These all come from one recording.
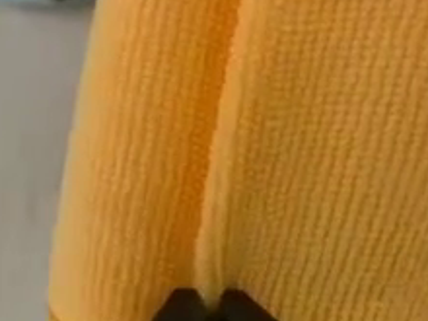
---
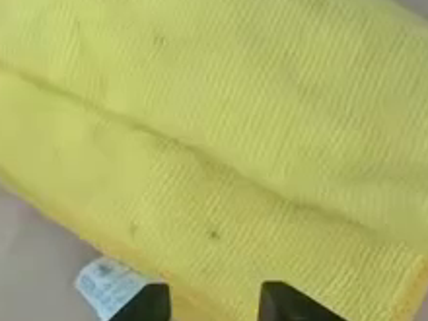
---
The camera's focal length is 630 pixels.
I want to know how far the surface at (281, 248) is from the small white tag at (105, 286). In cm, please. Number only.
5.9
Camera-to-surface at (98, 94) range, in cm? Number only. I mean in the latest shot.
21.6
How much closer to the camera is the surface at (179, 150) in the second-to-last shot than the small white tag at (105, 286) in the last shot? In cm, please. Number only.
9.8
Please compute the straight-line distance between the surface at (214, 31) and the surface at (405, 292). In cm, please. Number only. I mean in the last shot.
10.3
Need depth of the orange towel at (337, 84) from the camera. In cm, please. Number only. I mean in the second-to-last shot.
10.7
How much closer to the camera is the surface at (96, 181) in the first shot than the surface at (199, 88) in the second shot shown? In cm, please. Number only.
9.9
